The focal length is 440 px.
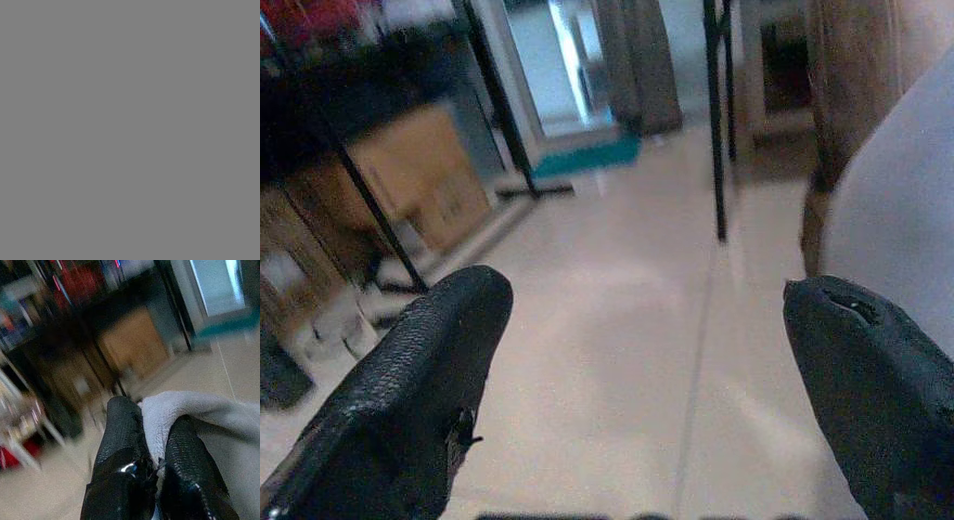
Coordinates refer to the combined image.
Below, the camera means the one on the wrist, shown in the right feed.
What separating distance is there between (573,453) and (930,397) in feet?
2.416

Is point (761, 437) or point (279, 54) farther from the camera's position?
point (279, 54)

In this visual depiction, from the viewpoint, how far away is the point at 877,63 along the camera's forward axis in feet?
1.498

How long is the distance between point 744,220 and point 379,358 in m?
1.179

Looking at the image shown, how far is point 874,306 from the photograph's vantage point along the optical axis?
73 mm

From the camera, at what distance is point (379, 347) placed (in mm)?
65

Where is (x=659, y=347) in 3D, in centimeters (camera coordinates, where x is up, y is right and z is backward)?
(-17.0, 9.0, -86.7)

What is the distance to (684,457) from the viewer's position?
676 millimetres

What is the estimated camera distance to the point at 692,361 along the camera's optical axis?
822mm

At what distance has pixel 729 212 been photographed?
1.222 meters

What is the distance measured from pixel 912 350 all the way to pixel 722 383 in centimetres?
74.6

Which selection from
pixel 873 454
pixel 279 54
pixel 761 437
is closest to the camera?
pixel 873 454

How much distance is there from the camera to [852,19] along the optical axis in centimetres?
45.8

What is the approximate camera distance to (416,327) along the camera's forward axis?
0.067m

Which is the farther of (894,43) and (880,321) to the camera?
(894,43)

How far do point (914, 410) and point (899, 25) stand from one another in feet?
1.745

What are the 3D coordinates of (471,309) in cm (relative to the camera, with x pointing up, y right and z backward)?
(-0.8, -2.4, -7.4)
